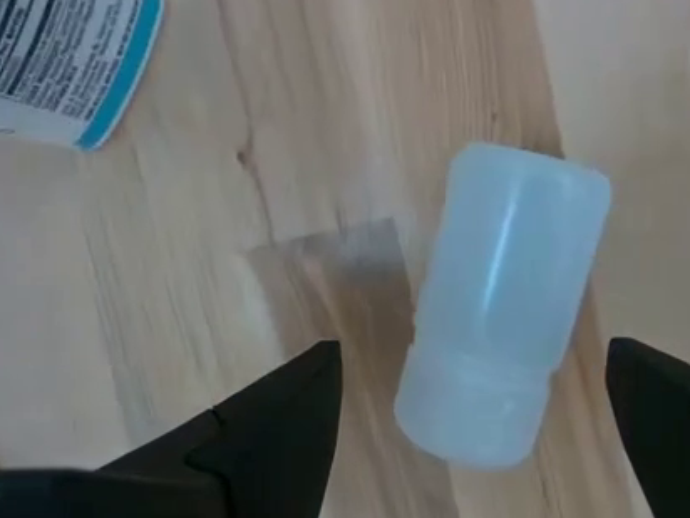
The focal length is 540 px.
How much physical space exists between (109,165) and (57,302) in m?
0.042

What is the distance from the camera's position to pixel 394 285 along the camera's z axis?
5.42 inches

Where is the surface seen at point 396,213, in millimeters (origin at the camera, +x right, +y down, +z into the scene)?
(13, -11, 137)

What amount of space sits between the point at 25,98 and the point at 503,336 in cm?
11.2

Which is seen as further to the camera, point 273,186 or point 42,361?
point 42,361

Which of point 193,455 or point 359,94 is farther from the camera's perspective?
point 359,94

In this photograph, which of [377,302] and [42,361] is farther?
[42,361]

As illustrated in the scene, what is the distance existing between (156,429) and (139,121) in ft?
0.278

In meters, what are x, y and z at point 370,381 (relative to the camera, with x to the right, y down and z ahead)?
(0.007, 0.032, 0.141)

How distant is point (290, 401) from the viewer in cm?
7.9

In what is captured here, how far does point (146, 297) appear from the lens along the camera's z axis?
15.8 cm

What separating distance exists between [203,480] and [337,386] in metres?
0.044

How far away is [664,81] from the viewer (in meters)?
0.117

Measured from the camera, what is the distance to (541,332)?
0.343 ft

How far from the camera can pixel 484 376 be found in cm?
10.7

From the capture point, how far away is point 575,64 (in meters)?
0.122

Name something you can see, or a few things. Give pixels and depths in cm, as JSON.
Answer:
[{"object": "pale-blue bottle", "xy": [503, 305], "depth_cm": 10.4}]

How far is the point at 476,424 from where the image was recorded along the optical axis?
108 mm
